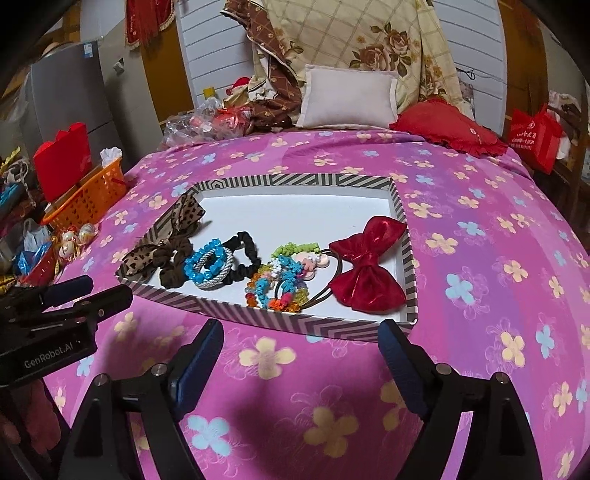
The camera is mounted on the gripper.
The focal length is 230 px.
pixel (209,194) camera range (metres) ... 0.382
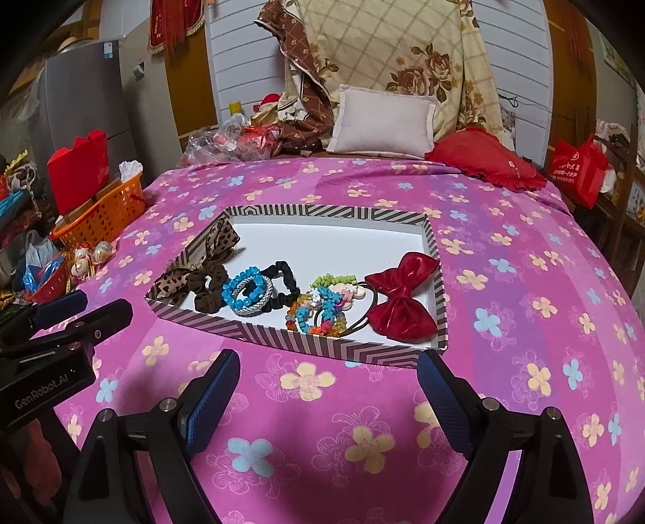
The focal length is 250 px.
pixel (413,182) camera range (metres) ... 0.527
